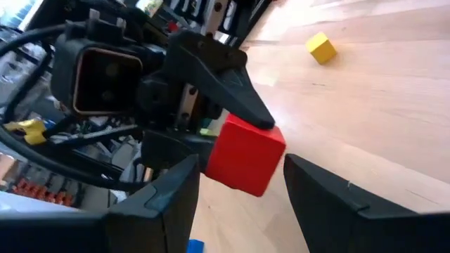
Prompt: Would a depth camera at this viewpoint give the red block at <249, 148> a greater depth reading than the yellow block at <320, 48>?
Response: no

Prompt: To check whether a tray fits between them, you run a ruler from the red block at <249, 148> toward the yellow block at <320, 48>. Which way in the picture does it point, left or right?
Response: right

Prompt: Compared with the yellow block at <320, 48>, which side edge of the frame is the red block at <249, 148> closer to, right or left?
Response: left

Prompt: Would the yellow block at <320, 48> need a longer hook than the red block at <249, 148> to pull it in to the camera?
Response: yes

